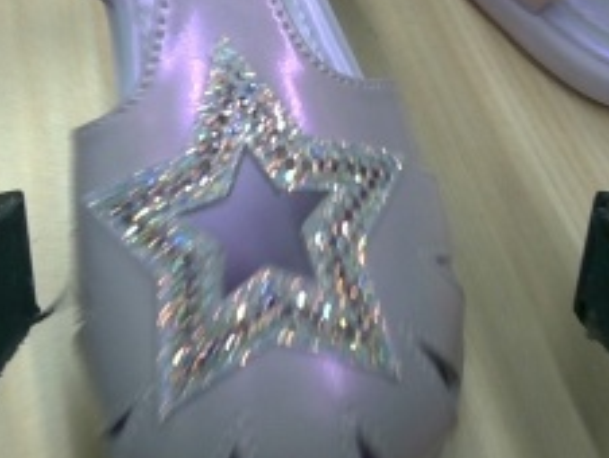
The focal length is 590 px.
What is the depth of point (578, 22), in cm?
14.0
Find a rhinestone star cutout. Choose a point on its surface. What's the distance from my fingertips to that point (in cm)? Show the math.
Where the fingertips would meet: at (298, 211), depth: about 11.2 cm
Rhinestone star cutout: at (286, 311), depth: about 8.1 cm
Forward = object depth - fingertip depth = 8.1 - 11.2 = -3.1 cm
Right of the fingertips: about -0.4 cm
Down from the fingertips: about 1.2 cm
Total distance = sqrt(forward^2 + right^2 + down^2) = sqrt((-3.1)^2 + (-0.4)^2 + 1.2^2) = 3.3 cm
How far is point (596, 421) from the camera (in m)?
0.116
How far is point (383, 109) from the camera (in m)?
0.093
